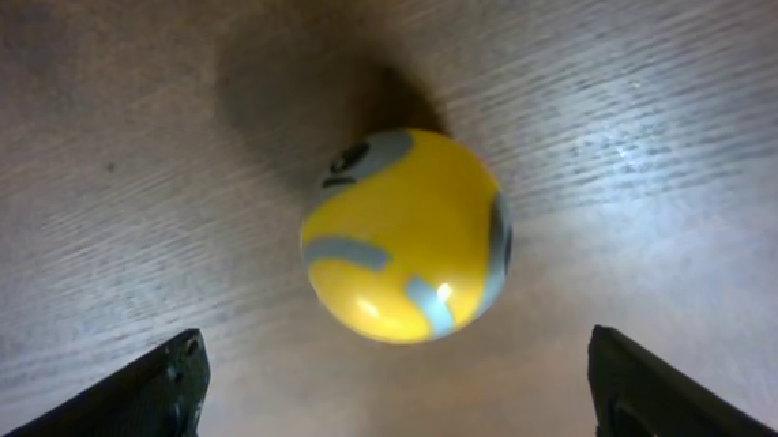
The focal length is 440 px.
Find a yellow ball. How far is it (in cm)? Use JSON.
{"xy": [402, 233], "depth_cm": 9.9}
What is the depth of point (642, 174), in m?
0.152
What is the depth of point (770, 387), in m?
0.233
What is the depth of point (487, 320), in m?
0.195
